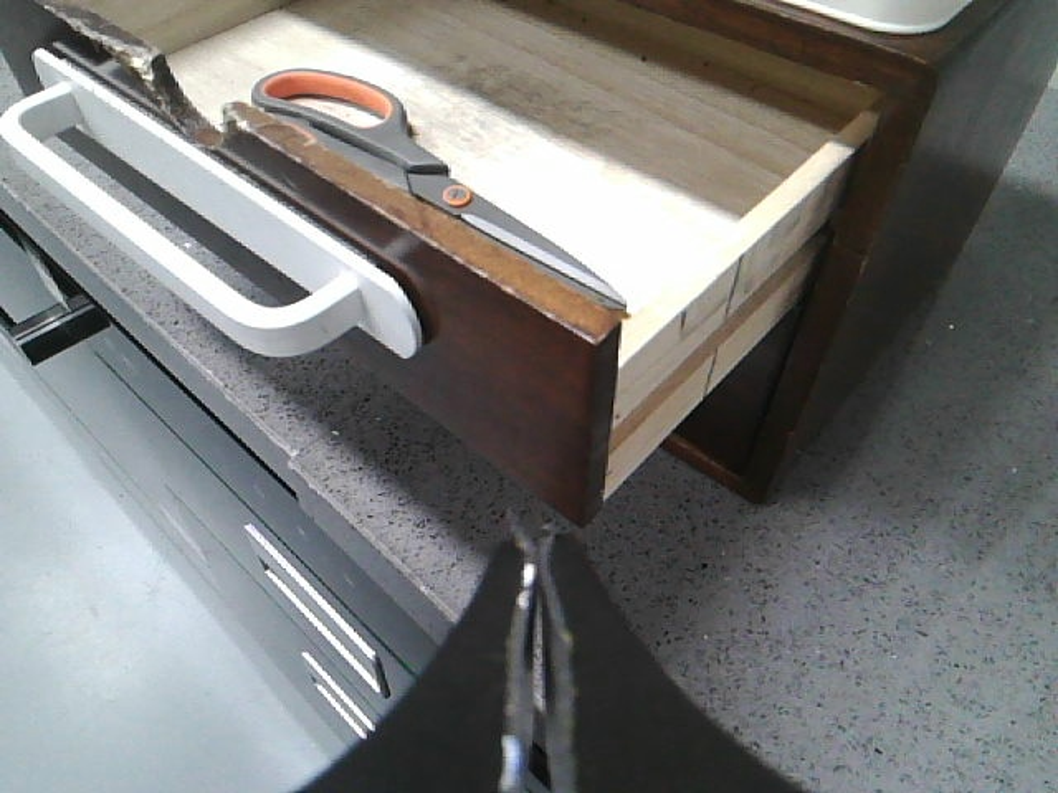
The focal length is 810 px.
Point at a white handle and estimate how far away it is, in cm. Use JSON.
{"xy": [351, 293], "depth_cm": 22.3}
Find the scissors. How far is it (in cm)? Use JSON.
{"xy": [384, 147], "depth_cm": 32.1}
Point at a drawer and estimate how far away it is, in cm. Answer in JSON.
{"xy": [673, 152], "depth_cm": 33.4}
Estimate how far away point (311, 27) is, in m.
0.407
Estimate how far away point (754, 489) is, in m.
0.354
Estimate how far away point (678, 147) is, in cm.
33.6
